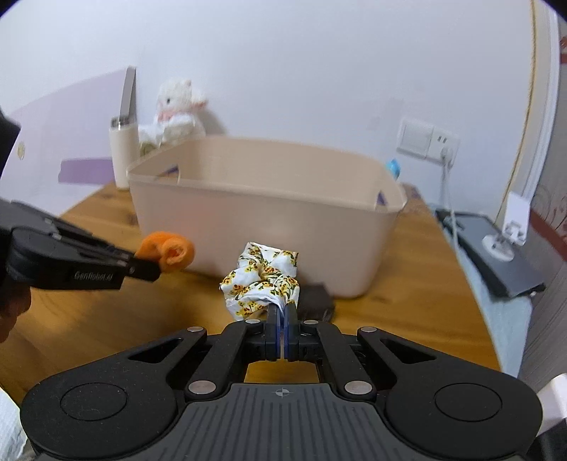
### How far away does the surface at (x=356, y=52) sit from the point where this was shot? [cm] No need to be exact. Leave out the unit.
49

### How far away does the surface at (x=480, y=130) sit from the point where this was shot? [cm] No need to be exact. Leave out the unit.
51

### How far away does the surface at (x=117, y=128) sit from the point where this was shot? [cm] No need to be exact. Leave out the unit.
41

### How far away does the surface at (x=193, y=154) sit from the point where this was shot? [cm] No need to be exact. Leave out the unit.
38

### How far away does the surface at (x=354, y=145) sit from the point where this was shot? [cm] No need to be exact. Leave out the unit.
63

### How far away does the surface at (x=268, y=286) sit from the point where this was shot? [cm] No need to be exact. Leave out the unit.
14

